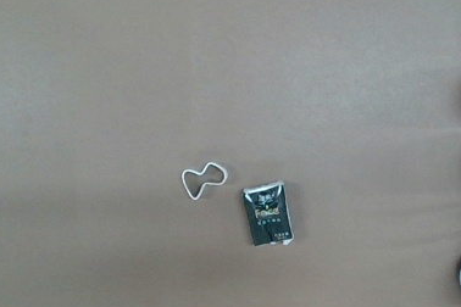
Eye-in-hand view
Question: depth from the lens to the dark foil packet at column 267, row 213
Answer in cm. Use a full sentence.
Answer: From where the picture was taken, the dark foil packet at column 267, row 213 is about 59.5 centimeters away.

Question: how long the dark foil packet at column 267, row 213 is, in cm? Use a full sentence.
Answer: At its longest, the dark foil packet at column 267, row 213 measures roughly 7.6 centimeters.

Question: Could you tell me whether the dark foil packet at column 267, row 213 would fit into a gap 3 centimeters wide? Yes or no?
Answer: no

